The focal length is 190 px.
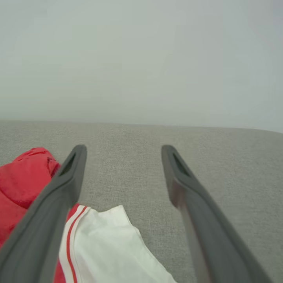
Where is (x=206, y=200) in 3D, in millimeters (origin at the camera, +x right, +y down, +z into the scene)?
(25, 23, 77)

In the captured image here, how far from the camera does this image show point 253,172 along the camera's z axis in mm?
341

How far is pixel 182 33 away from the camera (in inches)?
19.92

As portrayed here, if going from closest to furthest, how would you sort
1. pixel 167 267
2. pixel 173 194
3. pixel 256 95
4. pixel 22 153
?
pixel 173 194 < pixel 167 267 < pixel 22 153 < pixel 256 95

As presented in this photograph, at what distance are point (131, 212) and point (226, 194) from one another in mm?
145

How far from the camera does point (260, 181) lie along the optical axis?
12.67 inches

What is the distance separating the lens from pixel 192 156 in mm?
364

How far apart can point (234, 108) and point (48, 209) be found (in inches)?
25.35

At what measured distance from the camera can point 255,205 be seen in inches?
11.13

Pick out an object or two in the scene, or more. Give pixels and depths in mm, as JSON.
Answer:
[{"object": "garment", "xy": [4, 204], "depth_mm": 187}]

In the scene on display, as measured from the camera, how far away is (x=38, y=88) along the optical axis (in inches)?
23.63

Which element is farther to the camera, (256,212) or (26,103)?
(26,103)

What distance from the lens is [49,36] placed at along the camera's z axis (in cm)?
51.4

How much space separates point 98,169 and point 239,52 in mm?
480

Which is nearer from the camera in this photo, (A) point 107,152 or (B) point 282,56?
(A) point 107,152

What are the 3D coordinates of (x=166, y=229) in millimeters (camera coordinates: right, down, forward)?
(31, 110, 243)

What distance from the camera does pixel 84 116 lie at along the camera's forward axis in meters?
0.648

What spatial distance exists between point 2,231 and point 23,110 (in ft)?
1.941
